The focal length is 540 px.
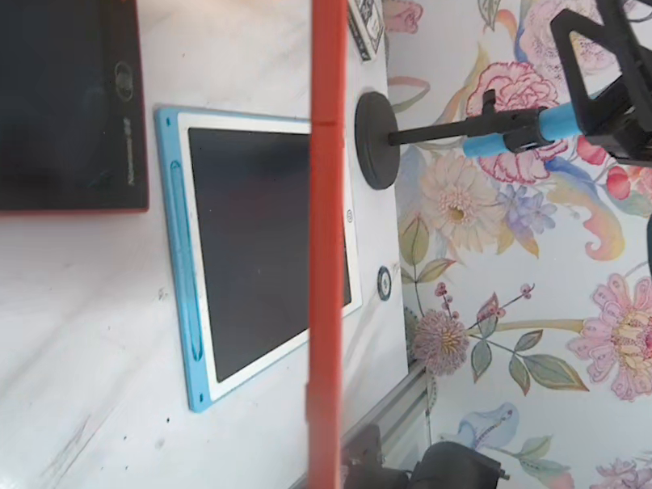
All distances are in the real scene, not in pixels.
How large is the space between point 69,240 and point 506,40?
0.64 meters

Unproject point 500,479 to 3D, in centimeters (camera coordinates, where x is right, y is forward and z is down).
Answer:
(15.3, 48.1, 19.2)

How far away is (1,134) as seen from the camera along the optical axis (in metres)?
0.25

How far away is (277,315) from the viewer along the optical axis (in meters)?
0.46

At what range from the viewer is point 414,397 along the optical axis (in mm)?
762

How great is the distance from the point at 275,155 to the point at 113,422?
0.779ft

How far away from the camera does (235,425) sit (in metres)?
0.40

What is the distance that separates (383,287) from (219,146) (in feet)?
1.11

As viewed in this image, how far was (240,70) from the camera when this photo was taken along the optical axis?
0.43 meters

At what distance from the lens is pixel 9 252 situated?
0.26 m

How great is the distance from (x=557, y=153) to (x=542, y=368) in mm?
274

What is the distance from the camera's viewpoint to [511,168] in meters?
0.74

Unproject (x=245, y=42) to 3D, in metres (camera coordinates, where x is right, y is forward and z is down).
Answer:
(-0.065, 0.434, -0.153)

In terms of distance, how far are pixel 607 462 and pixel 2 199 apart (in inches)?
29.91

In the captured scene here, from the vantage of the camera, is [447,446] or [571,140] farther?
[571,140]

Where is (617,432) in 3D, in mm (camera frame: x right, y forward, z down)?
(380, 714, 228)

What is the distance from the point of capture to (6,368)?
0.830ft

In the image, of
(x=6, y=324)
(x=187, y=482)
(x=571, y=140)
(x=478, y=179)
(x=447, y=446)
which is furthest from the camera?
(x=478, y=179)

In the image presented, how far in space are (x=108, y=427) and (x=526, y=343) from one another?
1.978ft

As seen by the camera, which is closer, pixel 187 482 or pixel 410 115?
pixel 187 482

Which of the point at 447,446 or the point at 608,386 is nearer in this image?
the point at 447,446

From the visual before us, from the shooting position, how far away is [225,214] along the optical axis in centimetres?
39.6

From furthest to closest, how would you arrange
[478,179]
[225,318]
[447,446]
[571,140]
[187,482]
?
[478,179], [571,140], [447,446], [225,318], [187,482]
